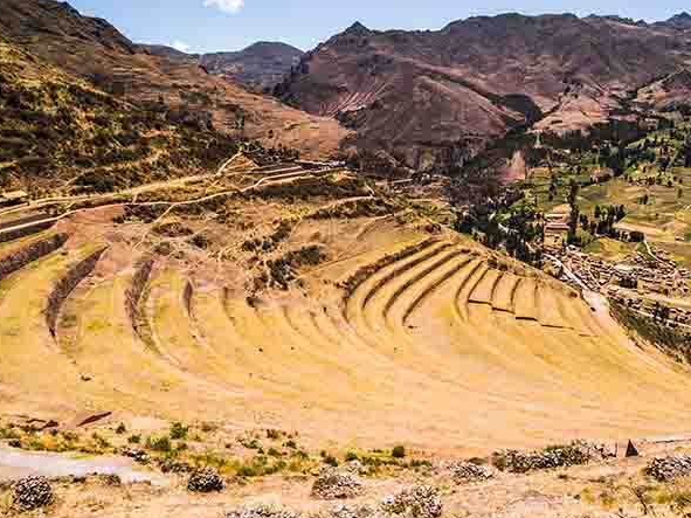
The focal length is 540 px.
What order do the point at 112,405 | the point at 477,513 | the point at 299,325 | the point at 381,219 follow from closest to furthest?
the point at 477,513 → the point at 112,405 → the point at 299,325 → the point at 381,219

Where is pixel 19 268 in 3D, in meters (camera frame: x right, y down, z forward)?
(-25.43, 0.74, 45.33)

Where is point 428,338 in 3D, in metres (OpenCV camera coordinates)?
(8.52, 8.03, 54.31)

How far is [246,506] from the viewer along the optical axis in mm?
16440

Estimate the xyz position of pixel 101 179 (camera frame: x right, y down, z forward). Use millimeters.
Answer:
(-28366, -9323, 66651)

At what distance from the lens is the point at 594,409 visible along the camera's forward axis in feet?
123

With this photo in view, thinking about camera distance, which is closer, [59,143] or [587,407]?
[587,407]

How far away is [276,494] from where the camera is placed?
17.9 meters

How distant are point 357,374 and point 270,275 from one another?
2166 centimetres

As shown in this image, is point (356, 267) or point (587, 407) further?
point (356, 267)

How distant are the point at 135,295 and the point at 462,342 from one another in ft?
101

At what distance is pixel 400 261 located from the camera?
240ft

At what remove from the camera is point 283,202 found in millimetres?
73769

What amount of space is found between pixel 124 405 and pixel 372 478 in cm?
1350

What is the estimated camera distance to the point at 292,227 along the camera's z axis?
6856 centimetres

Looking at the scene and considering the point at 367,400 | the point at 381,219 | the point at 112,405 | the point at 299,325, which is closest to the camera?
the point at 112,405

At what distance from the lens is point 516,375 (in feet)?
157

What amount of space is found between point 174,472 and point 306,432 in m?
7.96

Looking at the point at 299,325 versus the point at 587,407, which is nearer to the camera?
the point at 587,407

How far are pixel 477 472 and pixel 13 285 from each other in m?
36.4

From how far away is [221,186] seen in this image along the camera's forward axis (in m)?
73.2

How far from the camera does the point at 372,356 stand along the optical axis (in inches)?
1778

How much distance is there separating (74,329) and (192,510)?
2556 centimetres
